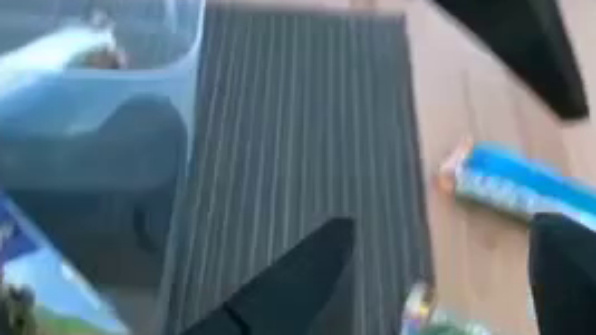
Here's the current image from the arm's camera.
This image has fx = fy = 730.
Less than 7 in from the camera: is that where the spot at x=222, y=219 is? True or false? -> false
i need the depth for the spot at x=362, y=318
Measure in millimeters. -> 323 mm
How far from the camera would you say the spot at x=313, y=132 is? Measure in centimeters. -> 39.3 cm
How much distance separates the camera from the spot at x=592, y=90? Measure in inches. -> 17.2 in
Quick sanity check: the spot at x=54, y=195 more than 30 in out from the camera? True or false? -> false
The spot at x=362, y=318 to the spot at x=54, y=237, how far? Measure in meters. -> 0.142 m
